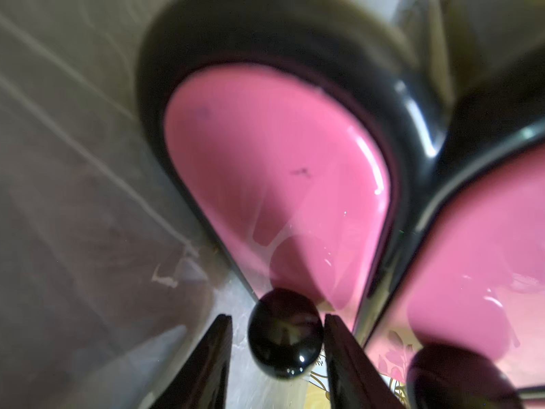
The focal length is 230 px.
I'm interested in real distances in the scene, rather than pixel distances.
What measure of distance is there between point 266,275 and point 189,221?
0.037m

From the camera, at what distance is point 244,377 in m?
0.151

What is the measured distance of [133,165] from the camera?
0.186ft

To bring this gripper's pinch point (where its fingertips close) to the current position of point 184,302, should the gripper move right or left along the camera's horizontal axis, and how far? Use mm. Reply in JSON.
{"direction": "left", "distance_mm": 33}

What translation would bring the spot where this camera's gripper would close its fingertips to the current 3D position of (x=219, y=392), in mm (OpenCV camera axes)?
(-21, 18, -9)

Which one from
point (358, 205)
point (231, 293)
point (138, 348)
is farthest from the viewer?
point (231, 293)

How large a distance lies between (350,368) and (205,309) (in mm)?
59

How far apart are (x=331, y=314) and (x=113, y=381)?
73 millimetres

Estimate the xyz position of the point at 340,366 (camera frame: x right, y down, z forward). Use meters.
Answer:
(0.020, 0.045, 0.069)

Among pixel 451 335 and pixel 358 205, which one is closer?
pixel 358 205

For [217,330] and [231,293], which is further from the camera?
[231,293]

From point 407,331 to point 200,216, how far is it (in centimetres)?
8.1

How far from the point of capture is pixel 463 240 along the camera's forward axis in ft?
0.145

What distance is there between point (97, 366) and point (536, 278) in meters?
0.099

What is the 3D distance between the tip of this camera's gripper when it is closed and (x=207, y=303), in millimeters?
30

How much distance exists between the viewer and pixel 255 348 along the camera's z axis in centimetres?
8.7

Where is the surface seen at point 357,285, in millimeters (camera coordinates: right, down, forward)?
(27, 24, 73)

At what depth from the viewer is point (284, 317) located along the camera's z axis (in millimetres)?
87

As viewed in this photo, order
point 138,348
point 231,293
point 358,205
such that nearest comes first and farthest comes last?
point 358,205 < point 138,348 < point 231,293

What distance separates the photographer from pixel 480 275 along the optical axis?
0.050m

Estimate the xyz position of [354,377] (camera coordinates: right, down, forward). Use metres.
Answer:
(0.023, 0.045, 0.065)

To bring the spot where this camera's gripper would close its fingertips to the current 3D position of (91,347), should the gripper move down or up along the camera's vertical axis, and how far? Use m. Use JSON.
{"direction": "up", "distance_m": 0.016}

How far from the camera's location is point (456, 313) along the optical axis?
6.2 centimetres

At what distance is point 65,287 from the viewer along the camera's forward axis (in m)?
0.048

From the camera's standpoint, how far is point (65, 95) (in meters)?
0.042

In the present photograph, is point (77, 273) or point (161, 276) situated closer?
point (77, 273)

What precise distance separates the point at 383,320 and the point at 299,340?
0.031 m
